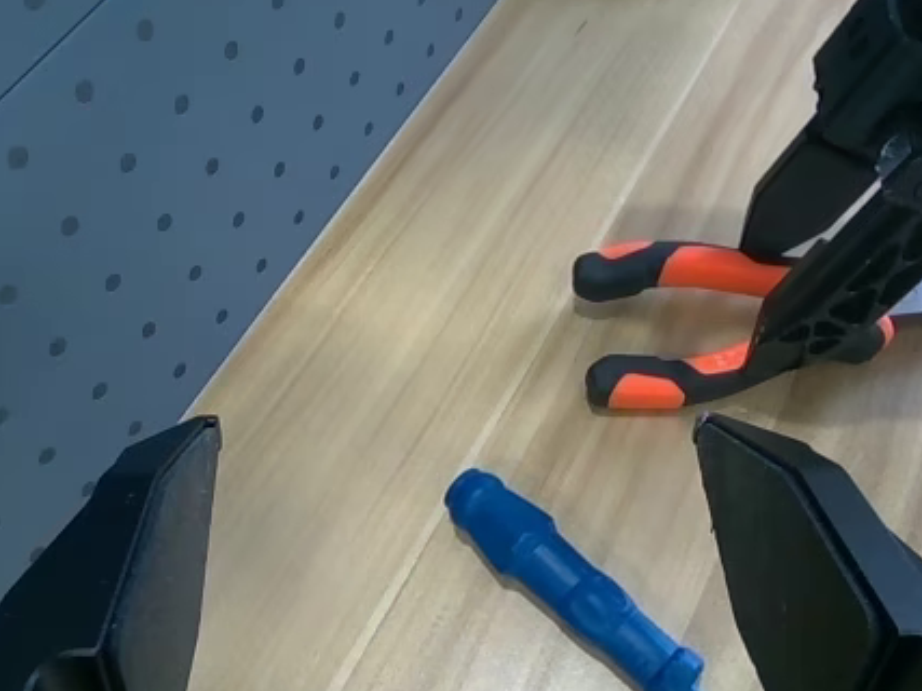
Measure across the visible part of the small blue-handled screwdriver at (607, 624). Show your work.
Physical size ≈ 1.8 cm
Edge pixels: (589, 644), (631, 598)
Size in pixels = √((631 − 589)² + (644 − 598)²) = 62 px
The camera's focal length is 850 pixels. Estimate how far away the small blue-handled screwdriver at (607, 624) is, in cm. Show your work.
Depth = focal length × physical size / size in pixels = 850 × 1.8 / 62 = 24.7 cm
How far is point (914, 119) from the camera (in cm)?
20.6
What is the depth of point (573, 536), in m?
0.27
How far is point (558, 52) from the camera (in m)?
0.37
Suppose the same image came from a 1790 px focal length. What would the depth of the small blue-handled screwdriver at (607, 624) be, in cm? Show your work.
Depth = focal length × physical size / size in pixels = 1790 × 1.8 / 62 = 52.0 cm
